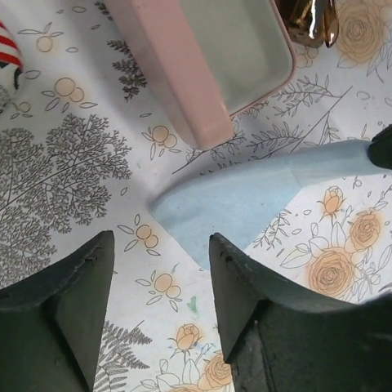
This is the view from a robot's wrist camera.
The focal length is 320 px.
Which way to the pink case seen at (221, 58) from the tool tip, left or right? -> Should be right.
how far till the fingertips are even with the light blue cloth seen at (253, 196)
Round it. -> Approx. 6 cm.
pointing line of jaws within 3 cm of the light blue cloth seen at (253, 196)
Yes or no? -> No
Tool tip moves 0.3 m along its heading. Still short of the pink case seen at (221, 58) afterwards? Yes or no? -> No
